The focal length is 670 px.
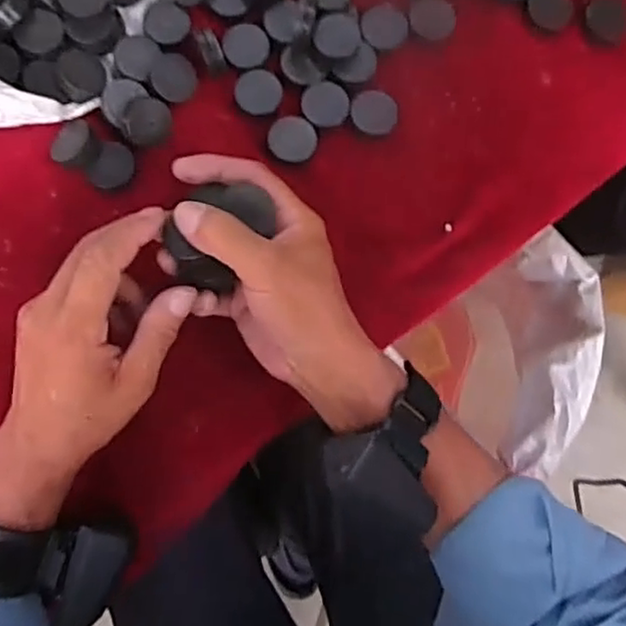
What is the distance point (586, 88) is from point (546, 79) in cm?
3.0

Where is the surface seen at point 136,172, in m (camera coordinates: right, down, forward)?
(-0.118, -0.094, 0.444)

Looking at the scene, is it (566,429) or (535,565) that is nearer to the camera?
(535,565)

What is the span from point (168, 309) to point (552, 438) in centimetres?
45.6

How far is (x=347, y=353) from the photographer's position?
1.199ft

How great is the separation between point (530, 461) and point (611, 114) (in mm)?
338

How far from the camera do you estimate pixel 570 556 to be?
14.58 inches

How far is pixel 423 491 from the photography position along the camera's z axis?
36.6 cm

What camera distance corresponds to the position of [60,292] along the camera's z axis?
0.337 meters

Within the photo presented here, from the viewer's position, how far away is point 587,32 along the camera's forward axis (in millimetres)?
491

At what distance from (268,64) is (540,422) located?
0.441 m

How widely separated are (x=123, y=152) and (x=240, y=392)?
0.176 metres

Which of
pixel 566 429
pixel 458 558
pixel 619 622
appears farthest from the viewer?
pixel 566 429

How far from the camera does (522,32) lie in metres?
0.483

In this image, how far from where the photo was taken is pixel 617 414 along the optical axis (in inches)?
46.23

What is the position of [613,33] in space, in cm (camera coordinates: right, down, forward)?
(21.9, -20.3, 49.2)

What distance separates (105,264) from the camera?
33.2 centimetres

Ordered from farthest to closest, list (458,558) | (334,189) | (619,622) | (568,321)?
(568,321), (334,189), (458,558), (619,622)

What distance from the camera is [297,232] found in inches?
15.06

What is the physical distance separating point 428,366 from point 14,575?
76.4 centimetres

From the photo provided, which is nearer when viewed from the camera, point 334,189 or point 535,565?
point 535,565

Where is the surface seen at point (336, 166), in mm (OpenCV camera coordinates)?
(16, -100, 455)

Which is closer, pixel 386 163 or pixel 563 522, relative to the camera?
pixel 563 522
